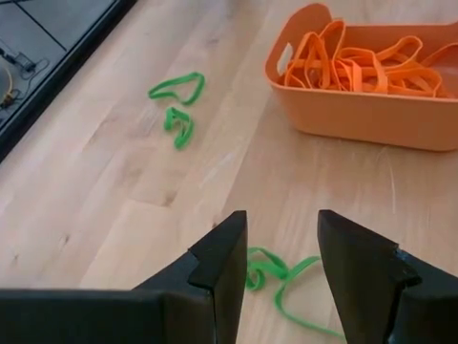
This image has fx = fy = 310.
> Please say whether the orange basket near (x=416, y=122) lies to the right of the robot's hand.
Yes.
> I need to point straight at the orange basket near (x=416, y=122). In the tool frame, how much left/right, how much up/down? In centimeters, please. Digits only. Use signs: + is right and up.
(9.0, 2.1)
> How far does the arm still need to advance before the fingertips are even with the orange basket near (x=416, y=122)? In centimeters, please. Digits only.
9.2
